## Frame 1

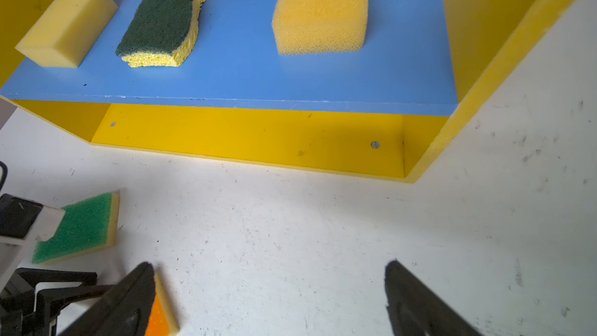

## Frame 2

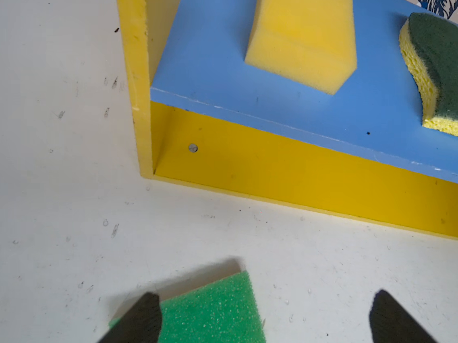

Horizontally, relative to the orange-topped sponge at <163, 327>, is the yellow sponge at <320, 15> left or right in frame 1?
Right
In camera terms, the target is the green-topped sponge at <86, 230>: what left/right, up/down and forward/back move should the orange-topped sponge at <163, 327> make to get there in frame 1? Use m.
0.138 metres left, 0.070 metres up, 0.072 metres forward
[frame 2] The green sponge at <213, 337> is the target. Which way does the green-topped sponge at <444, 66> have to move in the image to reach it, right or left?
Left
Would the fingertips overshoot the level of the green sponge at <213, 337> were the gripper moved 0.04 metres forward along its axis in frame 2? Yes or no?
No
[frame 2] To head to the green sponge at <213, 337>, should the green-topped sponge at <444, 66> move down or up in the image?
Down
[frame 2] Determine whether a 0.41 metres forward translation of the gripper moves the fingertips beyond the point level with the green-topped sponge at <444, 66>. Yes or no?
Yes
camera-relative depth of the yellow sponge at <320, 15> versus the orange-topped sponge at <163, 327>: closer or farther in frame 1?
Closer
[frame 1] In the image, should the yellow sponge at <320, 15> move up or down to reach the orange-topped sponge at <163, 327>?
Down
